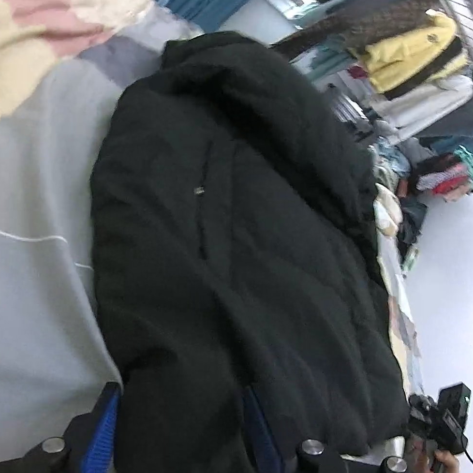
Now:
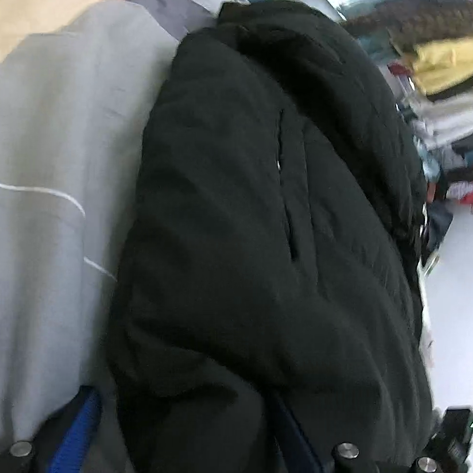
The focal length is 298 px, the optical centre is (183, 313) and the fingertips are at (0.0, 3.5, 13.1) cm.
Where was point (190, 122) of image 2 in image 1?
[120, 169]
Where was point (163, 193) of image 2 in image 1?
[102, 228]
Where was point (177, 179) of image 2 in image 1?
[111, 216]
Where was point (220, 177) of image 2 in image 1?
[142, 210]
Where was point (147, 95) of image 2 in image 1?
[98, 147]
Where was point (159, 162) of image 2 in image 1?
[99, 204]
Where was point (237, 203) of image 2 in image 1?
[154, 227]
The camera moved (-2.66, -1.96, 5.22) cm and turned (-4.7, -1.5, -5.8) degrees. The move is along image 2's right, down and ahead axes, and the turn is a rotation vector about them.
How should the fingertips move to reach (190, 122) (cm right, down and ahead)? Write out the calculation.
Match in image 1: (120, 169)
Lens distortion: too large to triangulate
Depth by eye ≈ 12.3 cm
Right of the camera ≈ 0.3 cm
Down from the camera ≈ -9.3 cm
Offset = (right, down, depth) - fingertips = (0.3, -9.3, 12.3) - (0.0, 3.5, 13.1) = (0.3, -12.8, -0.8) cm
Is that point where the fingertips would close? no
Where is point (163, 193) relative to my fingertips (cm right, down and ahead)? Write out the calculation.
Match in image 1: (102, 228)
Lens distortion: too large to triangulate
Depth by eye ≈ 11.2 cm
Right of the camera ≈ -0.8 cm
Down from the camera ≈ -4.8 cm
Offset = (right, down, depth) - fingertips = (-0.8, -4.8, 11.2) - (0.0, 3.5, 13.1) = (-0.8, -8.3, -1.9) cm
Is that point where the fingertips would close? no
